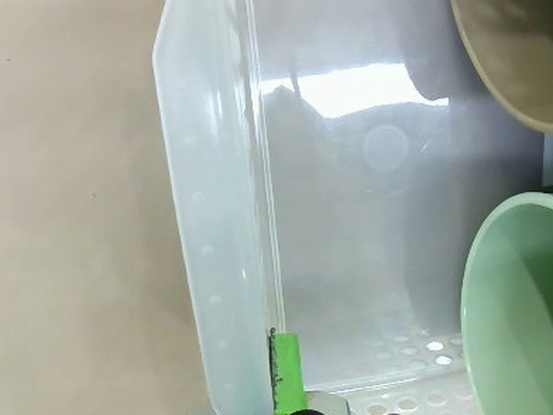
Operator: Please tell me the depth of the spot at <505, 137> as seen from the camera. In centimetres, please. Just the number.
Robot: 16.9
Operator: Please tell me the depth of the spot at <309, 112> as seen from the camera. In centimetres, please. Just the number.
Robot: 16.1
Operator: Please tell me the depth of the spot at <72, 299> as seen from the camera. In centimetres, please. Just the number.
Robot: 17.2
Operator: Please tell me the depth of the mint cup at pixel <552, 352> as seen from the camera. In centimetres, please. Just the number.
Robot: 16.2
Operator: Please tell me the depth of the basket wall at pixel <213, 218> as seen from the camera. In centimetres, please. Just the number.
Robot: 8.5
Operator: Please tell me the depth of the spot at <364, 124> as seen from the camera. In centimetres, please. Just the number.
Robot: 16.4
